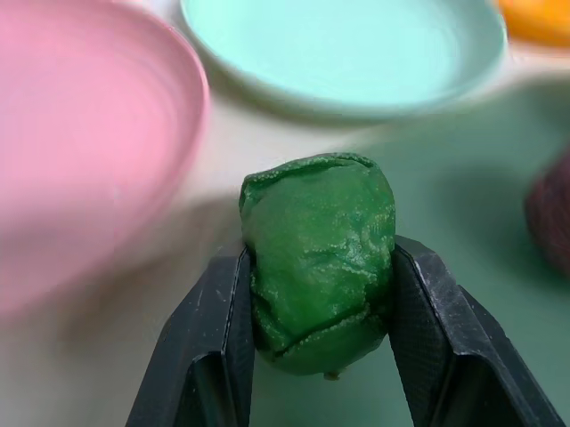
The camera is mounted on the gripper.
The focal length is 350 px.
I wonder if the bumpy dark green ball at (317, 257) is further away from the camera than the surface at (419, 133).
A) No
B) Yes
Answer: A
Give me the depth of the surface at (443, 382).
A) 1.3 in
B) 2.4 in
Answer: B
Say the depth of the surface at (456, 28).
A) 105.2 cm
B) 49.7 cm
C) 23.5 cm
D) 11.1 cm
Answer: C
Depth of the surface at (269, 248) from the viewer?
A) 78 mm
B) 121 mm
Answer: A
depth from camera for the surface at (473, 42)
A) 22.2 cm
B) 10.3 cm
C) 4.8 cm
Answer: A
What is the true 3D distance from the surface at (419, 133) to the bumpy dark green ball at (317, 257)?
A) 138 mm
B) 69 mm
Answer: A
